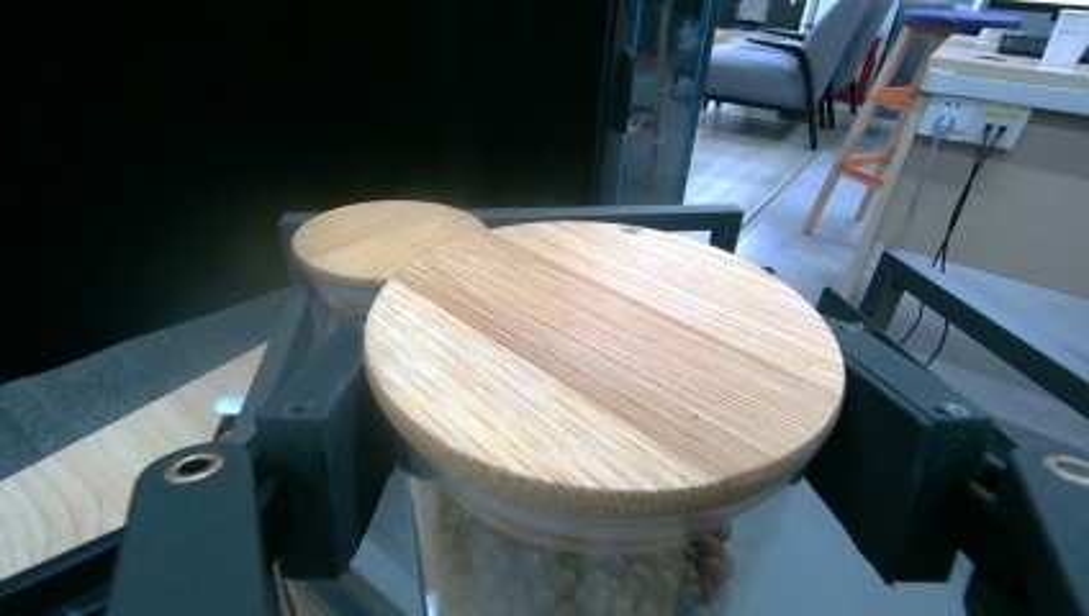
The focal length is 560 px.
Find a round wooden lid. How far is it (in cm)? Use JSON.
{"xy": [607, 368], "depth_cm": 7.2}
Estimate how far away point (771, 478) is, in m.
0.060
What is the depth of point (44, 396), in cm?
121.6
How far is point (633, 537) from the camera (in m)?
0.060
